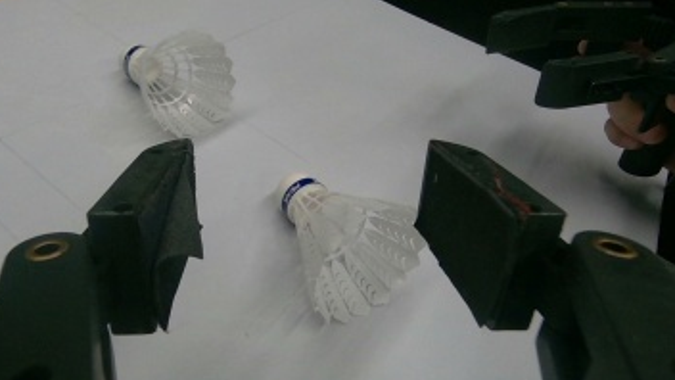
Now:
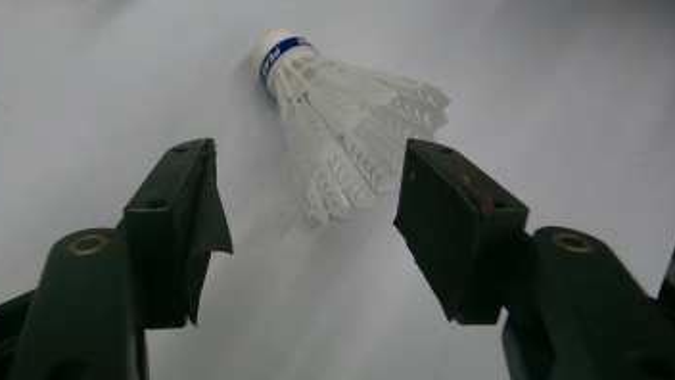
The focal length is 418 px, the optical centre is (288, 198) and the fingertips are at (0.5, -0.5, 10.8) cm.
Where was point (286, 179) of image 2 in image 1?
[296, 286]
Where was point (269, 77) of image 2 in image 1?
[290, 204]
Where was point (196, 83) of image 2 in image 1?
[229, 207]
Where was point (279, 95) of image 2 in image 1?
[296, 218]
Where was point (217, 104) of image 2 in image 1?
[244, 223]
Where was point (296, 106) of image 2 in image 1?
[310, 225]
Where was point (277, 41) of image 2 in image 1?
[297, 179]
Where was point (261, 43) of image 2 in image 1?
[285, 180]
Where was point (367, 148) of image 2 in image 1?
[364, 267]
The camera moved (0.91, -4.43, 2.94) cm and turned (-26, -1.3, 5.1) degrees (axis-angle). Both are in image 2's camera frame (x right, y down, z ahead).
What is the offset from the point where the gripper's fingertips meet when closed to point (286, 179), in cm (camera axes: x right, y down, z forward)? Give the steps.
In image 1: (296, 286)
Lens distortion: small
Without the rotation = (296, 286) rotated by (26, 1.3, -5.1) degrees = (305, 92)
Disparity in y = 92 − 179 = -87 px
Pixels from centre = 92 − 198 = -106 px
Depth = (focal length × move down − pixels from centre × move ahead) ÷ disparity = (418 × (-4.43) − (-106) × 2.94) ÷ (-87) = (-1851.74 − (-311.64)) ÷ (-87) = -1540.1 ÷ (-87) = 17.7 cm
Right of the camera = (x − centre x) × depth ÷ focal length = (286 − 288) × 17.7 ÷ 418 = -0.1 cm
Down from the camera = (y − centre y) × depth ÷ focal length = (179 − 198) × 17.7 ÷ 418 = -0.8 cm
Offset = (right, down, depth) − fingertips = (-0.1, -0.8, 17.7) − (0.5, -0.5, 10.8) = (-0.6, -0.3, 6.9) cm
Between the fingers? no
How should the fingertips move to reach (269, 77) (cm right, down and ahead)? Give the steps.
In image 1: (290, 204)
Lens distortion: small
Without the rotation = (290, 204) rotated by (26, 1.3, -5.1) degrees = (292, 1)
Disparity in y = 1 − 77 = -76 px
Pixels from centre = 1 − 198 = -197 px
Depth = (focal length × move down − pixels from centre × move ahead) ÷ disparity = (418 × (-4.43) − (-197) × 2.94) ÷ (-76) = (-1851.74 − (-579.18)) ÷ (-76) = -1272.56 ÷ (-76) = 16.7 cm
Right of the camera = (x − centre x) × depth ÷ focal length = (269 − 288) × 16.7 ÷ 418 = -0.8 cm
Down from the camera = (y − centre y) × depth ÷ focal length = (77 − 198) × 16.7 ÷ 418 = -4.8 cm
Offset = (right, down, depth) − fingertips = (-0.8, -4.8, 16.7) − (0.5, -0.5, 10.8) = (-1.3, -4.3, 5.9) cm
Between the fingers? no
